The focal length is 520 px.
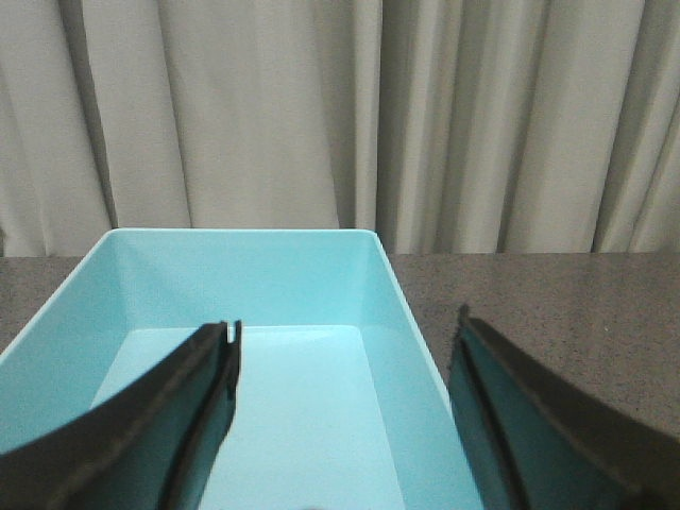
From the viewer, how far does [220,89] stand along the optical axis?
61.6 cm

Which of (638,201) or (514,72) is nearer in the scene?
(514,72)

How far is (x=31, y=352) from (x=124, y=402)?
0.28 meters

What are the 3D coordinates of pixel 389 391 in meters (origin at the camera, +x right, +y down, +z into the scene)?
(0.035, 0.114, 0.373)

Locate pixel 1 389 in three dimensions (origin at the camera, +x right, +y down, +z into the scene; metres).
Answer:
(-0.180, 0.084, 0.278)

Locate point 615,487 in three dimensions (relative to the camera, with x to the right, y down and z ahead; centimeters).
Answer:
(3.2, 3.0, 6.1)

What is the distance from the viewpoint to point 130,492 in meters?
0.07

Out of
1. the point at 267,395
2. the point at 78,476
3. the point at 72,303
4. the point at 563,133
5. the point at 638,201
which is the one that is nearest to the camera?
the point at 78,476

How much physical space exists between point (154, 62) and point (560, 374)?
1.680 feet

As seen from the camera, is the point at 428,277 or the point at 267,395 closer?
the point at 267,395

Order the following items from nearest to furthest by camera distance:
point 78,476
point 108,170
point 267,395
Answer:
point 78,476 → point 267,395 → point 108,170

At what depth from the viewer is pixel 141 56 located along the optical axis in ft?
1.83

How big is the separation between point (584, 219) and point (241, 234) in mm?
488

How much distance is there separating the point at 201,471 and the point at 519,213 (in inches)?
27.57

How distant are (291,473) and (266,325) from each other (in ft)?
0.58

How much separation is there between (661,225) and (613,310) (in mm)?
235

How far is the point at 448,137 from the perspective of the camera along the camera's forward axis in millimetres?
692

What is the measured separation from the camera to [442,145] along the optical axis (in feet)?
2.27

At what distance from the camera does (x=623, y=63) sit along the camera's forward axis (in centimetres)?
63.1

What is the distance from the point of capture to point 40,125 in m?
0.57

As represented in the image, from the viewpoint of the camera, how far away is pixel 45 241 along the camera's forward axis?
0.64 meters

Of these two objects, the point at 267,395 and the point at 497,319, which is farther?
the point at 497,319

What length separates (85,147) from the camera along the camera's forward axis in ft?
1.94
